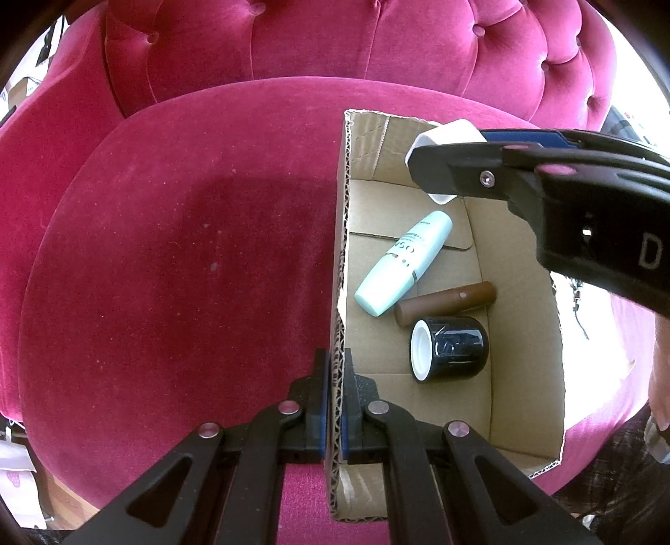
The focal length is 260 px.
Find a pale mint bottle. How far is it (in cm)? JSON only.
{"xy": [402, 264], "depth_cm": 14.3}
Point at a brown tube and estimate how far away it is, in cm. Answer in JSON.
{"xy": [448, 304], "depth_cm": 14.6}
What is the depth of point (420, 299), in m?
0.147
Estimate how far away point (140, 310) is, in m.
0.150
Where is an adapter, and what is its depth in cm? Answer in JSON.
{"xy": [448, 134], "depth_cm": 7.9}
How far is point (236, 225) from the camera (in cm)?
17.8
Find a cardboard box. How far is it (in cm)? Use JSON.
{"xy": [524, 356], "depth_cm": 11.7}
